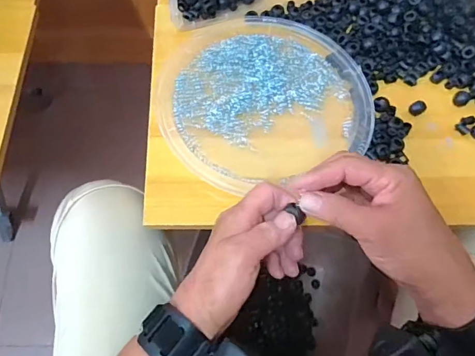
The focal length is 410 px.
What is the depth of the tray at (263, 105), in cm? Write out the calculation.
Endpoints: (154, 105), (374, 105)
Actual size ~ 25.2 cm
Size in the image = 374 - 154 = 220 px
Distance from the camera = focal length * actual size / size in the image = 410 * 25.2 / 220 = 47.0 cm
